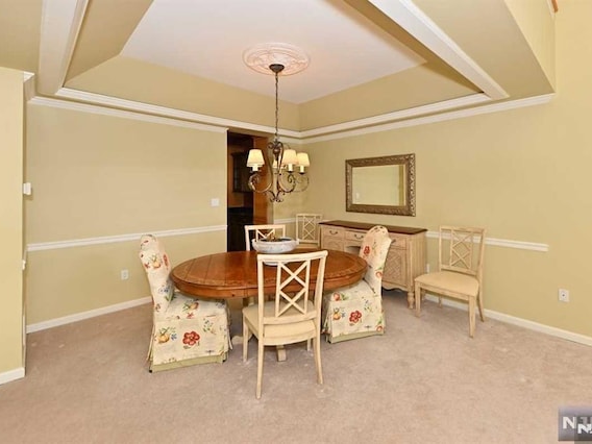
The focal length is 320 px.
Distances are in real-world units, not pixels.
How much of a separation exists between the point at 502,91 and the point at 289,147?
3242 mm

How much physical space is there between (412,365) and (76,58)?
3612 millimetres

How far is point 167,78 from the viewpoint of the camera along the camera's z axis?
3.67m

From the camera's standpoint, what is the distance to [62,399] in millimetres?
2116

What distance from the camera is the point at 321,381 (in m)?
2.22

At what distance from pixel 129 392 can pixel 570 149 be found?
4.05m

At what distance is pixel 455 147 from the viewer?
11.7 ft

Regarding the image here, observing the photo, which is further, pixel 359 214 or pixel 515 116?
pixel 359 214

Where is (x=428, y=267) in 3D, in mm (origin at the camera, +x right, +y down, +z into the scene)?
(1646, 560, 3867)

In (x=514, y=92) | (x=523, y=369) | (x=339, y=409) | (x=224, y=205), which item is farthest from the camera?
(x=224, y=205)

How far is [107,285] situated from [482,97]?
14.6 ft

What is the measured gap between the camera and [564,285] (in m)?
2.86

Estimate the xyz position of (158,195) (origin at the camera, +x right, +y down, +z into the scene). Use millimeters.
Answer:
(-1691, -329, 3997)

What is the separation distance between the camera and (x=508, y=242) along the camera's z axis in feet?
10.5

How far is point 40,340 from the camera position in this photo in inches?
118

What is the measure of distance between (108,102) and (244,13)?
1784mm

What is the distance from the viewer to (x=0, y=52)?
80.4 inches

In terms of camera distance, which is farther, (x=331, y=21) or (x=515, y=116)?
(x=515, y=116)

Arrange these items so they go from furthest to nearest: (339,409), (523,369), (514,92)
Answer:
(514,92) > (523,369) > (339,409)

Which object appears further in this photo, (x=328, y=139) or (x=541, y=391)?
(x=328, y=139)

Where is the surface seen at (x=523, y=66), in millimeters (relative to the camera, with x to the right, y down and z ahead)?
(1692, -1157, 2296)

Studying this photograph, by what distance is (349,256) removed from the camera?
306 cm

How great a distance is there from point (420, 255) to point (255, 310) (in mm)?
2235
